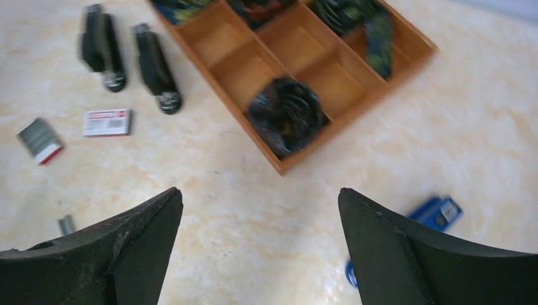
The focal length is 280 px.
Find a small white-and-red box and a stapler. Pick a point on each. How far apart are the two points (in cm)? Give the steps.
Small white-and-red box: at (107, 123), depth ~ 40.2 cm
Stapler: at (157, 77), depth ~ 35.1 cm
Gap across the image ~ 10.9 cm
Depth gap = 40.2 - 35.1 = 5.1 cm
Straight-line distance = sqrt(gap across the image**2 + depth gap**2) = sqrt(10.9**2 + 5.1**2) = 12.0 cm
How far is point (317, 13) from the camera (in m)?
0.38
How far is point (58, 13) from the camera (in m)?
0.49
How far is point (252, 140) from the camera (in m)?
0.39
